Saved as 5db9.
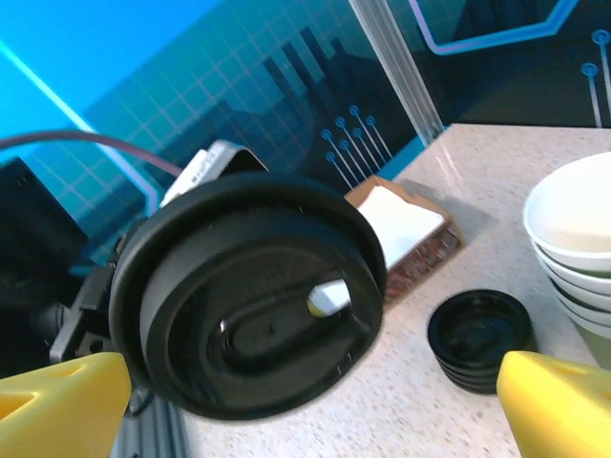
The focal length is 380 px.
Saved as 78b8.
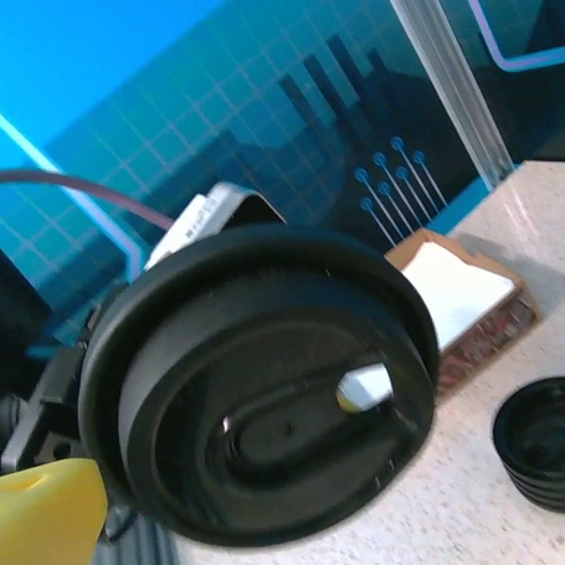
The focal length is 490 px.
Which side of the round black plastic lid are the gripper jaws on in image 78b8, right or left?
Left.
